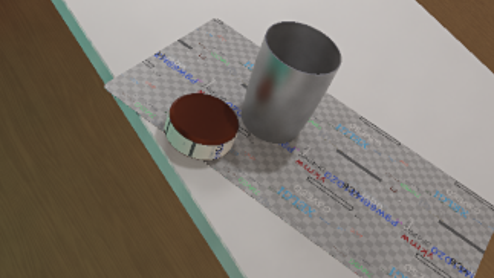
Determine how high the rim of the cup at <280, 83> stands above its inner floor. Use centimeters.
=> 13
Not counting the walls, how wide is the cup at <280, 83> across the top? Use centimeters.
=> 9
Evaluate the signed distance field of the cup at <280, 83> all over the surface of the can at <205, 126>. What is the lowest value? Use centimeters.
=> 2
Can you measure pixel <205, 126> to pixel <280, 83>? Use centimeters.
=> 10
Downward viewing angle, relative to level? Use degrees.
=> 44
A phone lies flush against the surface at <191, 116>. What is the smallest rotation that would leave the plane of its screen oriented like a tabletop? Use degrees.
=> 0
